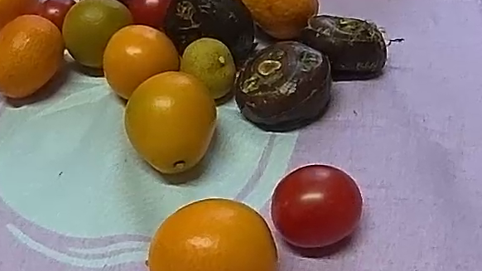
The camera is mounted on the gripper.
Would moving the green-yellow tomato at pixel (x=97, y=29) a bit to the right, as the camera sees it, bring it sideways closer to the red cherry tomato at pixel (x=316, y=205)?
Answer: yes
Consider two claims. First: the green-yellow tomato at pixel (x=97, y=29) is farther from the lens than the red cherry tomato at pixel (x=316, y=205). Second: the red cherry tomato at pixel (x=316, y=205) is farther from the lens than the green-yellow tomato at pixel (x=97, y=29). Which one is wrong, the second claim or the first claim?
Answer: the second claim
In a mirrored copy of this image, which would be further right, the red cherry tomato at pixel (x=316, y=205) or the green-yellow tomato at pixel (x=97, y=29)?
Answer: the green-yellow tomato
